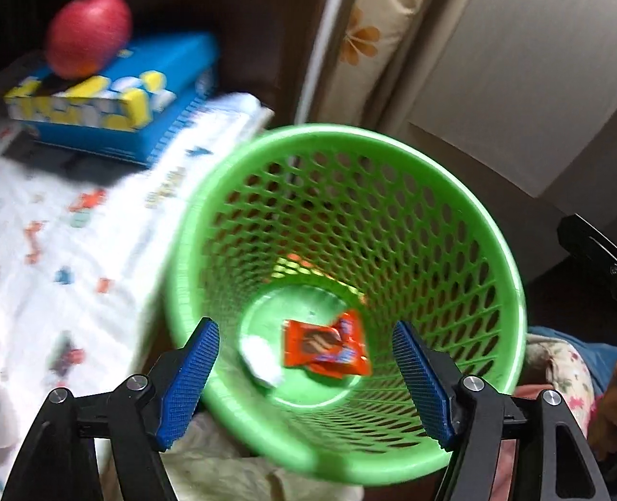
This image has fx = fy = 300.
depth of the spot at pixel (392, 316) (mm) ... 363
depth reading for the spot at pixel (188, 209) (mm) ... 170
measured depth of the spot at pixel (96, 198) (mm) ... 216
the spot at pixel (183, 372) distance to camera (mm) ... 80
more remote of the spot at pixel (312, 251) and the spot at pixel (278, 450) ... spot at pixel (312, 251)
lens-to-spot at pixel (101, 140) distance (mm) ... 215
d(the spot at pixel (188, 209), the spot at pixel (96, 198)) (mm) ... 130
